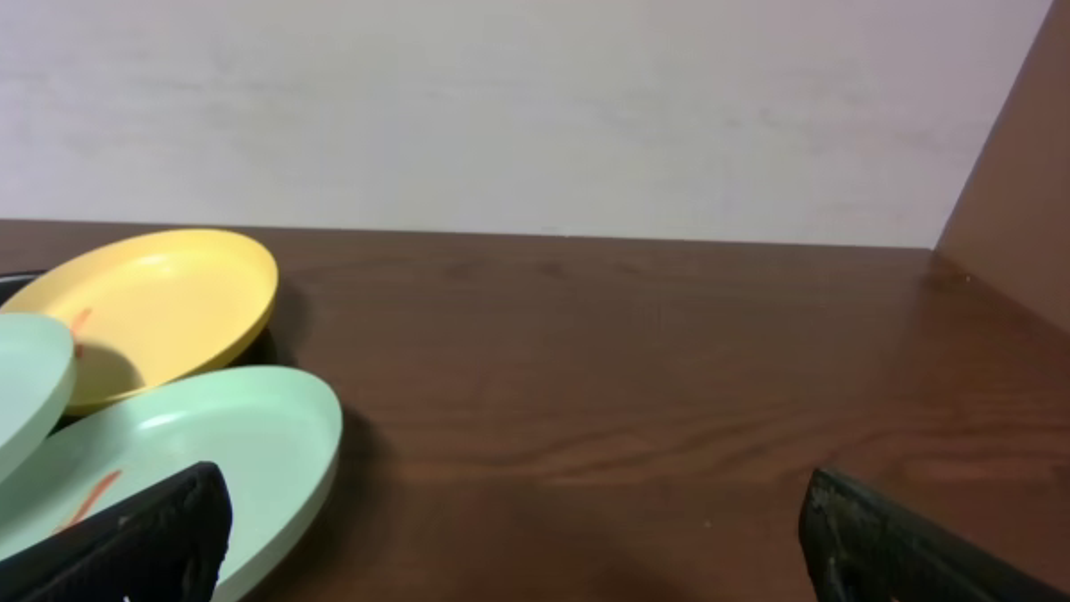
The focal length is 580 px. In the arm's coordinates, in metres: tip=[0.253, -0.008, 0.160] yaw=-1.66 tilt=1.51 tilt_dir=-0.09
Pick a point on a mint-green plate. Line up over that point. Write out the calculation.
Mint-green plate: at (245, 417)
Spot straight below the gripper: below the image
Gap right in the image ~ -0.146 m
Gap up in the image ~ 0.187 m
Image right, in the arm's axes = (cos(yaw), sin(yaw)) = (cos(-1.66), sin(-1.66)) = (-0.089, -0.996)
Image up, in the arm's axes = (-sin(yaw), cos(yaw)) = (0.996, -0.089)
Move = gap right * image right + gap up * image up = -0.146 * (-0.089, -0.996) + 0.187 * (0.996, -0.089) = (0.199, 0.129) m
Target = tip + move = (0.253, -0.008) + (0.199, 0.129) = (0.452, 0.121) m
Distance to move = sqrt(0.199**2 + 0.129**2) = 0.237 m
Lined up to begin with (within 0.02 m)? 0.237 >= 0.02, so no
